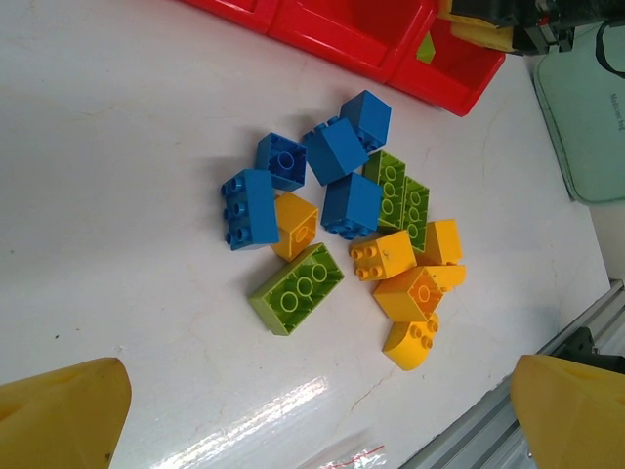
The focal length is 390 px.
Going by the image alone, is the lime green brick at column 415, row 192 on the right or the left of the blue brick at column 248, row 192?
right

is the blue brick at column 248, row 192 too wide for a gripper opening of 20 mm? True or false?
true

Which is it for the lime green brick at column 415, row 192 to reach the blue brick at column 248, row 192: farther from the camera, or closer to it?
closer

